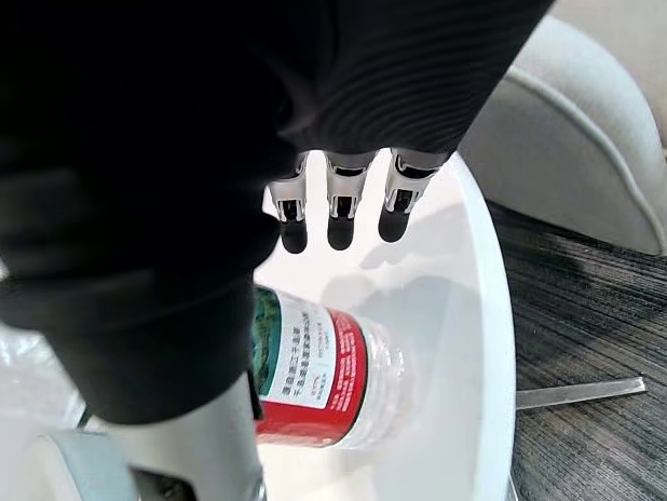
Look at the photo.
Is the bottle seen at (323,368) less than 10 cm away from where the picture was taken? No
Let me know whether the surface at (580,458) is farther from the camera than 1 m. No
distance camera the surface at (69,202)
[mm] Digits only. 42
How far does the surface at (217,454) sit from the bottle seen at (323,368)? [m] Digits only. 0.068
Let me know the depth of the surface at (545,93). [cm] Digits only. 25.0
